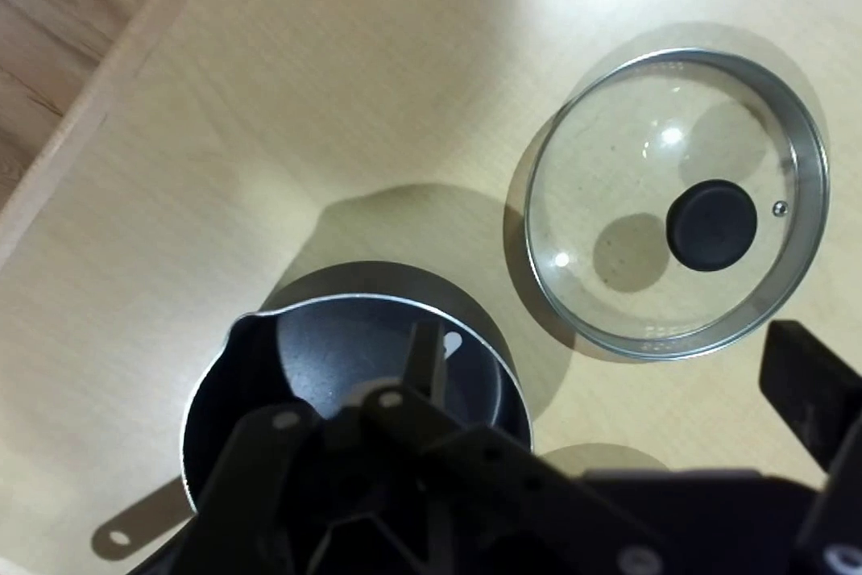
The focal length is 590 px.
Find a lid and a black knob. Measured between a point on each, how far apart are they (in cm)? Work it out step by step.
Lid: at (663, 176), depth: about 41.8 cm
Black knob: at (712, 225), depth: about 35.0 cm
Gap across the image: about 4.3 cm
Depth gap = 41.8 - 35.0 = 6.8 cm
Distance = sqrt(gap across the image^2 + depth gap^2) = sqrt(4.3^2 + 6.8^2) = 8.0 cm
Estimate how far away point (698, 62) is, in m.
0.40
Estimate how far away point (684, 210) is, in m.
0.35
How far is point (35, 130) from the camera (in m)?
1.13
